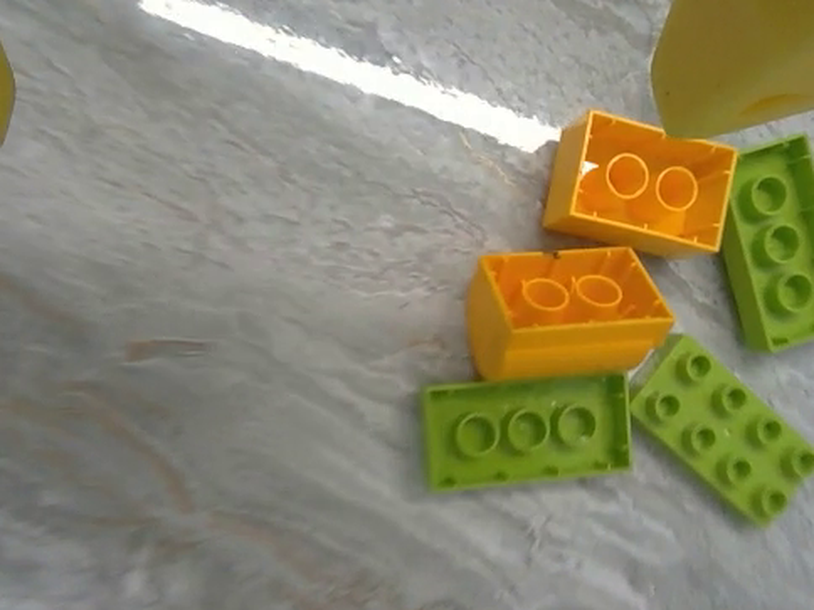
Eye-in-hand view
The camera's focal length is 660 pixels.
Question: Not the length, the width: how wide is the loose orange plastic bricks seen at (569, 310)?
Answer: 37 millimetres

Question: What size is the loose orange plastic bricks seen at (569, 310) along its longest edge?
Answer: 56 millimetres

